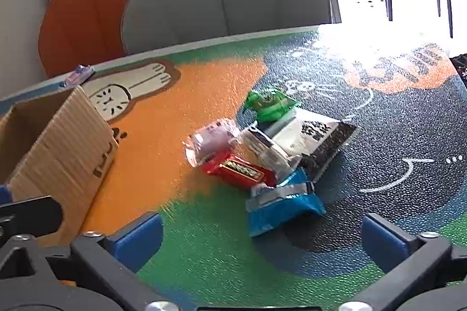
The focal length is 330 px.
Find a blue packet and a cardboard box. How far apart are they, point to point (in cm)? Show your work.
Blue packet: pixel (271, 206), depth ≈ 25.1 cm
Cardboard box: pixel (52, 146), depth ≈ 27.0 cm
Gap in the image plane ≈ 21.1 cm
Depth gap = 27.0 - 25.1 = 1.9 cm
Distance = sqrt(gap in the image plane^2 + depth gap^2) = sqrt(21.1^2 + 1.9^2) = 21.2 cm
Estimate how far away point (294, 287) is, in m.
0.220
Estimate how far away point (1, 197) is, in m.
0.162
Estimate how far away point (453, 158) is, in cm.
26.3
